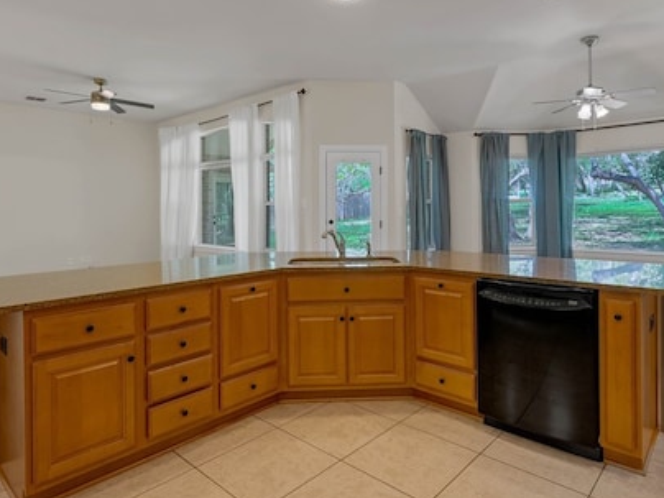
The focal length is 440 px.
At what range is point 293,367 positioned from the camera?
2.84m

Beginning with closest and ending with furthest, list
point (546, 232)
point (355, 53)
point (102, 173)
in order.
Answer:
point (355, 53) → point (546, 232) → point (102, 173)

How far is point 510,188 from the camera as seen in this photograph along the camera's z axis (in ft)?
21.2

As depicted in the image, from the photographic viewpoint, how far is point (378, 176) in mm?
5172

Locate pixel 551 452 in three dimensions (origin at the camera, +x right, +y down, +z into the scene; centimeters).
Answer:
(112, 103, 228)

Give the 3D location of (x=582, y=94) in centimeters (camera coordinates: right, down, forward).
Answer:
(226, -140, 375)

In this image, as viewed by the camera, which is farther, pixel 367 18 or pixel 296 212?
pixel 296 212

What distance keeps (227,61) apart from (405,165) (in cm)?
235

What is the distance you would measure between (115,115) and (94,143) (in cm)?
57

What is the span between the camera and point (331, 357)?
2.84m

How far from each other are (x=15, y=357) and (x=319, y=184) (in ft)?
12.0

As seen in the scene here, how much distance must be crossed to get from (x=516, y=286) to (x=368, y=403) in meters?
1.21

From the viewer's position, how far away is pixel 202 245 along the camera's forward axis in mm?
7130

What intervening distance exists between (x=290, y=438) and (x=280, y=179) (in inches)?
138

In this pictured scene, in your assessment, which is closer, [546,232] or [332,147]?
[332,147]

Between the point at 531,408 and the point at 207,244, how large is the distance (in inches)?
226

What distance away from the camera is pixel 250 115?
19.0 ft

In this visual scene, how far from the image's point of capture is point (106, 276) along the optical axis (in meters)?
2.45

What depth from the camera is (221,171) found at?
6923 millimetres

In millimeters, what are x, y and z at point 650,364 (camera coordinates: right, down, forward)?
(1579, 562, 2157)

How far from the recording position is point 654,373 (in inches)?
87.2

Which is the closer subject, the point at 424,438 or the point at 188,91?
the point at 424,438

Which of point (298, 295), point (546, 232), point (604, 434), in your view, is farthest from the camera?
point (546, 232)
